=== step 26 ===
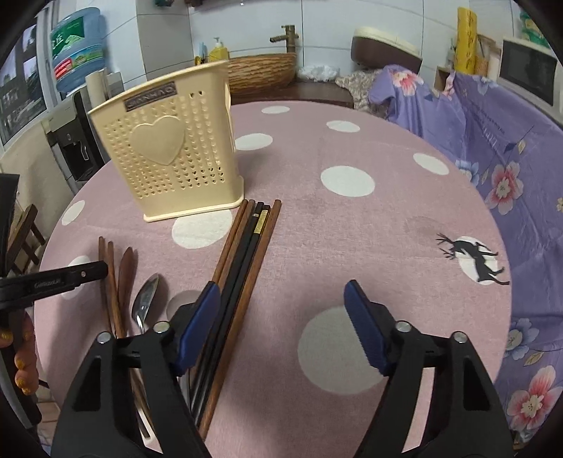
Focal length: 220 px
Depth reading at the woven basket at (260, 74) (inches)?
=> 23.1 inches
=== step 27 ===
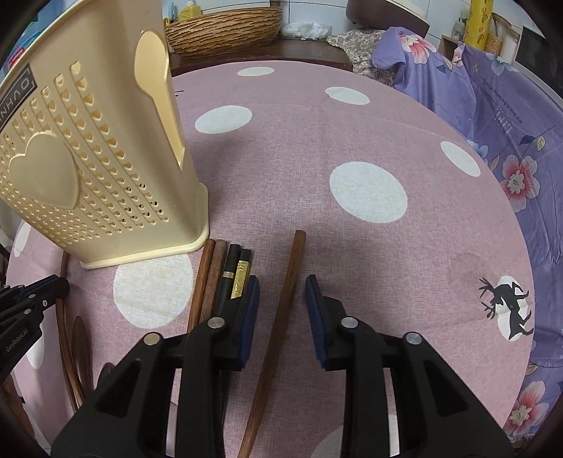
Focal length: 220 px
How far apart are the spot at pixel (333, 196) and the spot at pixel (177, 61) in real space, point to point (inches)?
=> 27.6 inches
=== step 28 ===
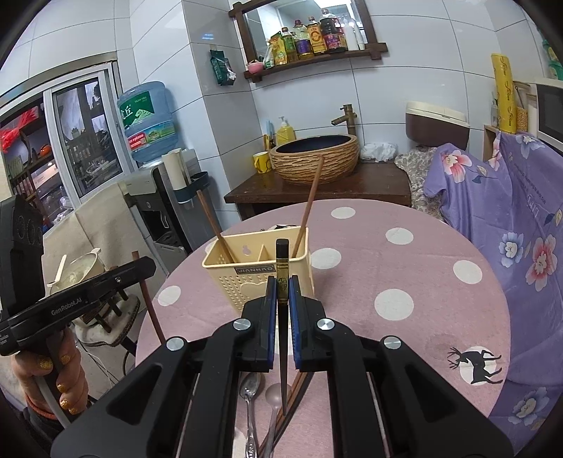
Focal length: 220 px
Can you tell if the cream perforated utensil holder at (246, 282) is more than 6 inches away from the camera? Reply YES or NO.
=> YES
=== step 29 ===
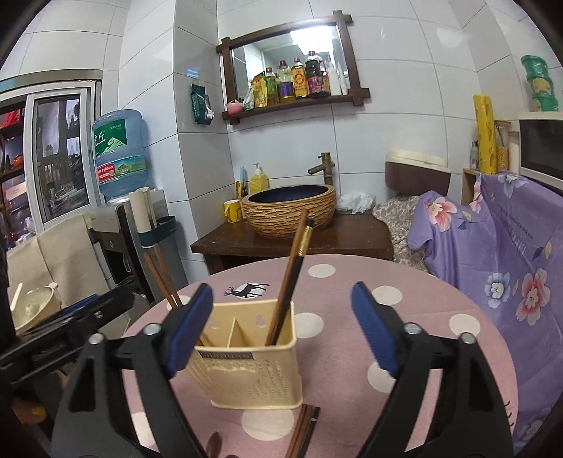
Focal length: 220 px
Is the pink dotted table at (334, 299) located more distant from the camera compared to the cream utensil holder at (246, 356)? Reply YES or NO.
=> YES
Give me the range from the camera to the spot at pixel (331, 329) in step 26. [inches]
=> 5.7 inches
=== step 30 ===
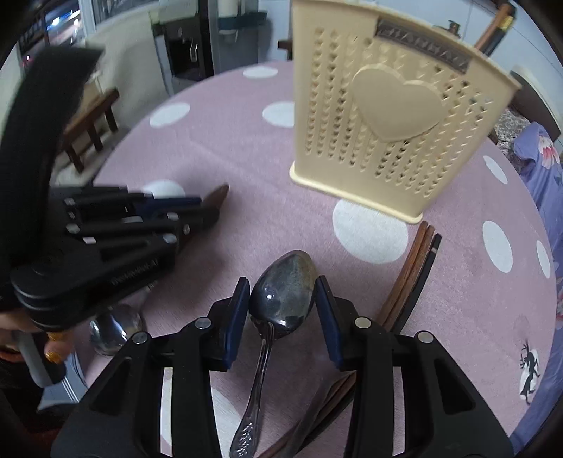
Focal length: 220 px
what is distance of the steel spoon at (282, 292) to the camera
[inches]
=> 4.4 inches
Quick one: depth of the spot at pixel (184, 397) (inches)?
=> 1.7 inches
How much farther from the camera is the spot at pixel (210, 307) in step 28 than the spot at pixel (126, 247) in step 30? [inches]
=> 13.3 inches
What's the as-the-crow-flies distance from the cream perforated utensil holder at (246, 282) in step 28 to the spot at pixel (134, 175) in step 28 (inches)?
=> 37.4 inches
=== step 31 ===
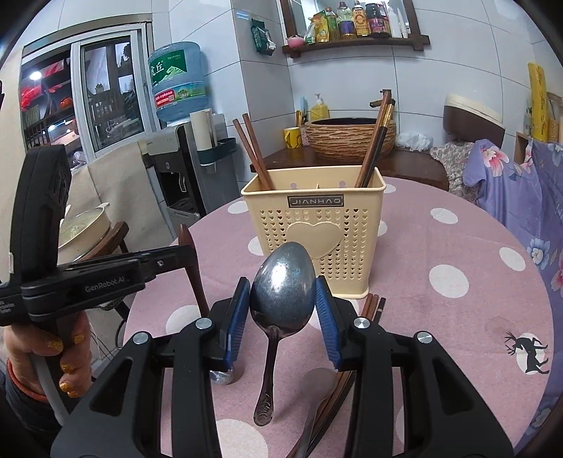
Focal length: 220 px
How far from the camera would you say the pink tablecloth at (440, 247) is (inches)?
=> 12.0 inches
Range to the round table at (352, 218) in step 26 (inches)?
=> 8.7 inches
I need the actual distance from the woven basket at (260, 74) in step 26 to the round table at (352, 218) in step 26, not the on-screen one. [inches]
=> 25.0 inches
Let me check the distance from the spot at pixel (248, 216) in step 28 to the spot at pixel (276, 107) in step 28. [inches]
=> 25.3 inches
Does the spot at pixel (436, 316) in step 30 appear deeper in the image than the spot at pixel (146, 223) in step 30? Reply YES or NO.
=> YES
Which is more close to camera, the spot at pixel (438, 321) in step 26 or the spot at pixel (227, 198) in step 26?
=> the spot at pixel (438, 321) in step 26
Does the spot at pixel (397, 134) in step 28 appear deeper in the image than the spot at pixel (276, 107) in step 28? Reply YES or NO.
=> NO
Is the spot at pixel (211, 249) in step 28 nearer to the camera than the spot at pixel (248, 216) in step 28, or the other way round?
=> the spot at pixel (211, 249) in step 28
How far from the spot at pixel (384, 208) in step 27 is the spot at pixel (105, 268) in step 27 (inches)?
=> 9.2 inches
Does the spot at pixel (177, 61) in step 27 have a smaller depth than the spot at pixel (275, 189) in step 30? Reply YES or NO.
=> NO
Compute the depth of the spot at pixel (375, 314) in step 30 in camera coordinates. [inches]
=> 5.3 inches
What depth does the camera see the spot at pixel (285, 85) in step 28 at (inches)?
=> 39.3 inches
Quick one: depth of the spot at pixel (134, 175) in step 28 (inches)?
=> 33.9 inches
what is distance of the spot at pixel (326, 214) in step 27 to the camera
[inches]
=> 6.2 inches
